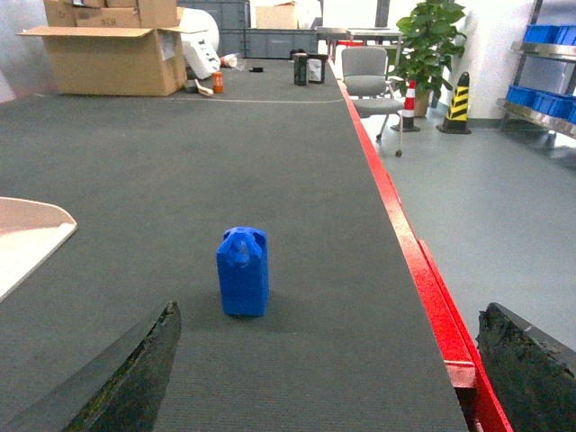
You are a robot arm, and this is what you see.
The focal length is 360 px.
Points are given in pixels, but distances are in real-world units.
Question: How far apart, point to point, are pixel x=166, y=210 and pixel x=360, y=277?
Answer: 36.2 centimetres

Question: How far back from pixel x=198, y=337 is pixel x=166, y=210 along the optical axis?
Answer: 25.5 centimetres

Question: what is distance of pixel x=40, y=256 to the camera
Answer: 49.0 centimetres

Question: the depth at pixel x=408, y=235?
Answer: 56.3 centimetres

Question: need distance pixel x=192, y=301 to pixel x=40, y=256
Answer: 24.1 centimetres

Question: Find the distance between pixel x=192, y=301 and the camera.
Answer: 42.2 centimetres

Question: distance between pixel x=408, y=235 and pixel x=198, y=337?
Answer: 35.1 centimetres

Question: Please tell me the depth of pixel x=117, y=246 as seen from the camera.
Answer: 52.7 centimetres

